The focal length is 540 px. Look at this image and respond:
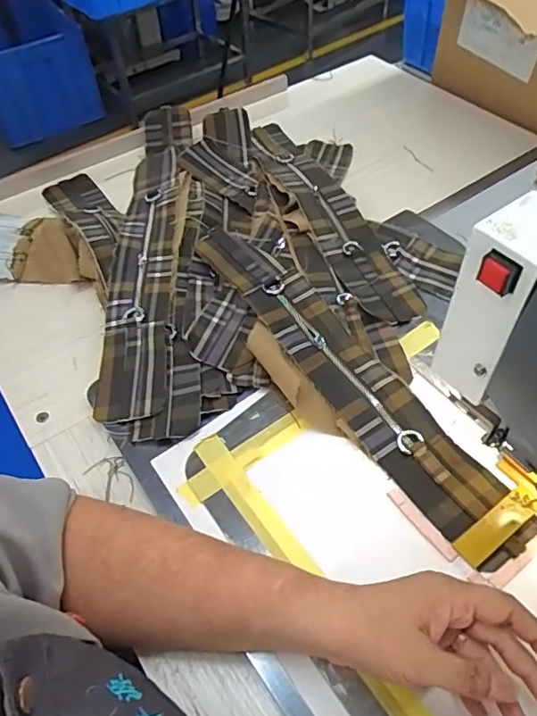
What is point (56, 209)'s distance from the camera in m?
0.686

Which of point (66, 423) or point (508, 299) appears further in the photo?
point (66, 423)

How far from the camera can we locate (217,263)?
0.587m

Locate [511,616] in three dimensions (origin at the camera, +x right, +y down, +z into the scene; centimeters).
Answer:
(15.0, 16.0, 33.3)

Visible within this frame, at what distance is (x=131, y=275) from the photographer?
58.2 cm

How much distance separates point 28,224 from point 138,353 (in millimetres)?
261

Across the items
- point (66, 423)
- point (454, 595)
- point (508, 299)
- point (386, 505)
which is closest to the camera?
point (508, 299)

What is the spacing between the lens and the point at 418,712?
35.3 cm

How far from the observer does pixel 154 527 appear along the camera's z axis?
0.382 meters

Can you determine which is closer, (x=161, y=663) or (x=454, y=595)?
(x=454, y=595)

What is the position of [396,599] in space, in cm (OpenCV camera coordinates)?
(7.9, 14.9, 33.3)

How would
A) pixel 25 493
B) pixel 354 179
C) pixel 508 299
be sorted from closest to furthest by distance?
pixel 508 299 < pixel 25 493 < pixel 354 179

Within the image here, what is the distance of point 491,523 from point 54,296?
494 millimetres

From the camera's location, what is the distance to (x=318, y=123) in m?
0.816

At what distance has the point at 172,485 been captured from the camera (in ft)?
1.507

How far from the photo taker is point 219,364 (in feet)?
1.703

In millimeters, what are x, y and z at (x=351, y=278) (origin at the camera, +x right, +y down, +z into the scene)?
(92, -87, 596)

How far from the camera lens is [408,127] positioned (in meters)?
0.816

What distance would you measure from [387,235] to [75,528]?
0.465 metres

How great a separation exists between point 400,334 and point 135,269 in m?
0.292

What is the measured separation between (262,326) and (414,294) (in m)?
0.171

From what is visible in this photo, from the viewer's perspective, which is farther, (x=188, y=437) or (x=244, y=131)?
(x=244, y=131)

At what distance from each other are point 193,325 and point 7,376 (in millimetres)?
192
